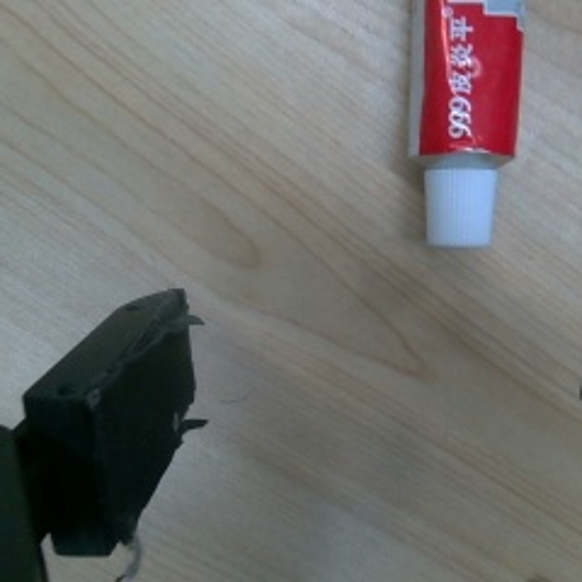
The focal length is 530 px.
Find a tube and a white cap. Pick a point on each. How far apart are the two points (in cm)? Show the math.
Tube: pixel (466, 73), depth ≈ 9.8 cm
White cap: pixel (461, 209), depth ≈ 10.4 cm
Offset in the image plane ≈ 2.4 cm
Depth offset = 10.4 - 9.8 = 0.6 cm
Straight-line distance = sqrt(offset in the image plane^2 + depth offset^2) = sqrt(2.4^2 + 0.6^2) = 2.5 cm
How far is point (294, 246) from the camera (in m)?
0.120
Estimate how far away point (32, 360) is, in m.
0.121
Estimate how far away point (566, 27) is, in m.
0.115
